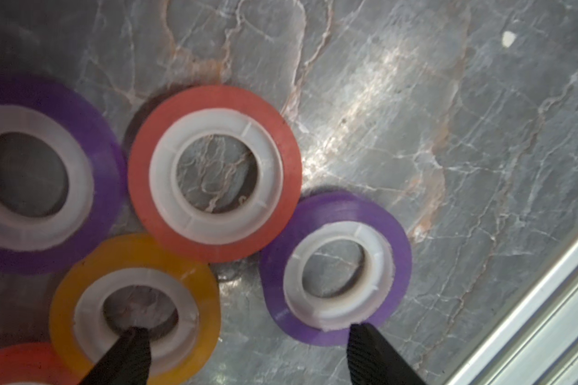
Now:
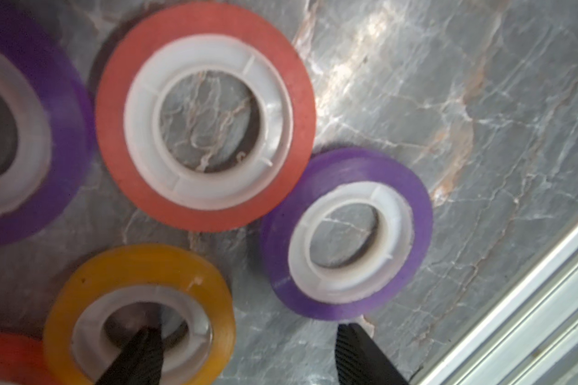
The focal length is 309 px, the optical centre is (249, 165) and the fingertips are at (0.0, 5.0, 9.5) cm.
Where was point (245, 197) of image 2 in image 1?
[245, 233]
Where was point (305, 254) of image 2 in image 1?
[298, 283]
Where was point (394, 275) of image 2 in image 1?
[380, 305]
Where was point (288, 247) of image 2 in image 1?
[283, 276]
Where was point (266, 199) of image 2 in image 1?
[263, 234]
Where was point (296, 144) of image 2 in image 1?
[287, 190]
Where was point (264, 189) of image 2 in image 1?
[261, 227]
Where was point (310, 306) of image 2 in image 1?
[305, 333]
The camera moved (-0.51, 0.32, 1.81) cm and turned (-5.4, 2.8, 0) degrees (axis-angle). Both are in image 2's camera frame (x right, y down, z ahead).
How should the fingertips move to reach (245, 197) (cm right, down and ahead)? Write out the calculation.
In image 1: (245, 233)
Lens distortion: small
With the camera's turn undone = (245, 233) rotated by (5.4, -2.8, 0) degrees = (230, 203)
Disparity in x = 230 - 245 = -15 px
Pixels from centre = 230 - 249 = -19 px
Depth = (focal length * move right - pixels from centre * move ahead) / disparity = (309 * (-0.51) - (-19) * 1.81) / (-15) = (-157.59 - (-34.39)) / (-15) = -123.2 / (-15) = 8.2 cm
Right of the camera = (x - centre x) * depth / focal length = (245 - 249) * 8.2 / 309 = -0.1 cm
Down from the camera = (y - centre y) * depth / focal length = (197 - 165) * 8.2 / 309 = 0.8 cm
From the fingertips = (right, down, depth) - fingertips = (-0.1, 0.8, 8.2) - (0.0, 5.0, 9.5) = (-0.1, -4.2, -1.3) cm
Would the fingertips close on that exact spot? no
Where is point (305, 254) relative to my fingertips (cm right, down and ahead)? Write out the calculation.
In image 1: (298, 283)
Lens distortion: small
With the camera's turn undone = (298, 283) rotated by (5.4, -2.8, 0) degrees = (281, 250)
Disparity in x = 281 - 305 = -24 px
Pixels from centre = 281 - 249 = 32 px
Depth = (focal length * move right - pixels from centre * move ahead) / disparity = (309 * (-0.51) - 32 * 1.81) / (-24) = (-157.59 - 57.92) / (-24) = -215.51 / (-24) = 9.0 cm
Right of the camera: about 1.6 cm
Down from the camera: about 2.4 cm
From the fingertips = (right, down, depth) - fingertips = (1.6, 2.4, 9.0) - (0.0, 5.0, 9.5) = (1.6, -2.6, -0.5) cm
Would the fingertips close on that exact spot? no
